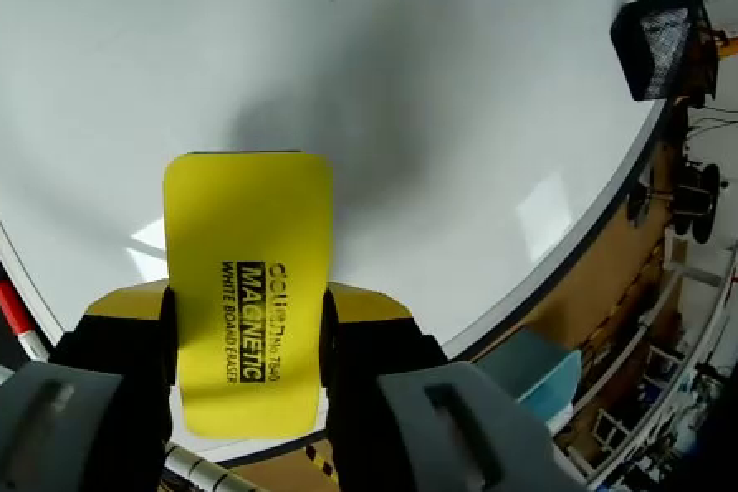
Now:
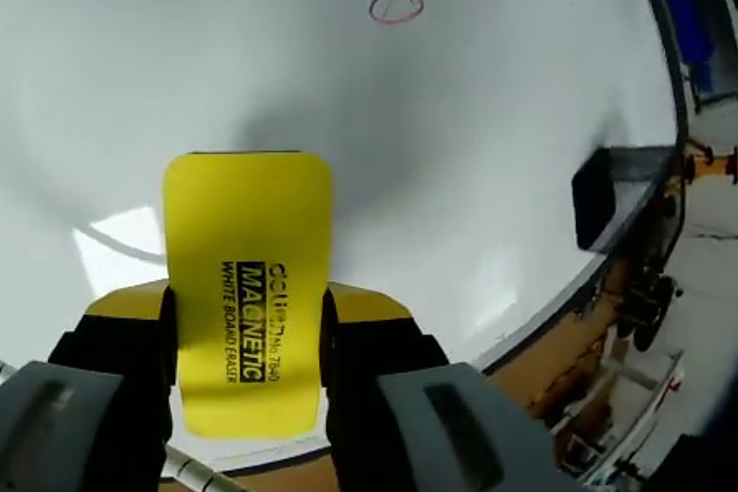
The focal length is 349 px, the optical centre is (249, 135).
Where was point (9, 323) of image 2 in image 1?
[86, 295]
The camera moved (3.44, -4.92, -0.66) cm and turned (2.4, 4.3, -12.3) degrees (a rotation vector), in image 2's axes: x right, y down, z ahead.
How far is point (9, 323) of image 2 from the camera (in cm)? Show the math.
In image 1: (86, 295)
Lens distortion: too large to triangulate
Depth ≈ 16.6 cm
